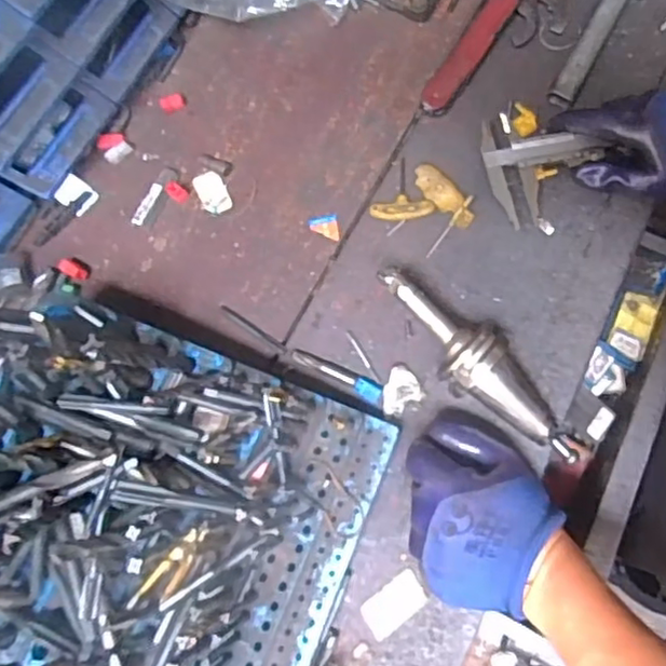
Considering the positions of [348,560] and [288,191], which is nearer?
[348,560]

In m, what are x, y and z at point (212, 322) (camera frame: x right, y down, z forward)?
(-0.096, -0.019, 0.596)

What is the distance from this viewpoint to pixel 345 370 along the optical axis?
567mm

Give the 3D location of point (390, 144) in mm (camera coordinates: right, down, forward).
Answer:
(56, -183, 589)

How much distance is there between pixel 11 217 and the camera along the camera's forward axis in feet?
2.029

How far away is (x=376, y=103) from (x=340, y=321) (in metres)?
0.214

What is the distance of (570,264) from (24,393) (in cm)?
43.2

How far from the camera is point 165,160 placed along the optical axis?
0.627 m

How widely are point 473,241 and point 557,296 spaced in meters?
0.089

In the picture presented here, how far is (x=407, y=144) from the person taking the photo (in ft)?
1.910

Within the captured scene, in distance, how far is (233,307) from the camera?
595mm

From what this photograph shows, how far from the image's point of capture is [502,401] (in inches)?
19.89

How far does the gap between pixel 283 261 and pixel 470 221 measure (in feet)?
0.561

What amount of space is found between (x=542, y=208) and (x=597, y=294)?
0.301 ft

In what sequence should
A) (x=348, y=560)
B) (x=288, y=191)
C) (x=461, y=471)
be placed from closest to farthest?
(x=461, y=471) < (x=348, y=560) < (x=288, y=191)

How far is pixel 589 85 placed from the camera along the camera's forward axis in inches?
22.80

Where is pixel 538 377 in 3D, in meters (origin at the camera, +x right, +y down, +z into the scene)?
(0.173, 0.032, 0.532)

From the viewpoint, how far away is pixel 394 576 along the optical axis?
0.537 meters

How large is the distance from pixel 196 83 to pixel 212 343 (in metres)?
0.257

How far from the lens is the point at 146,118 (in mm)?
642

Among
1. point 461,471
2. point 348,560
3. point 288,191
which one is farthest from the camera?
point 288,191
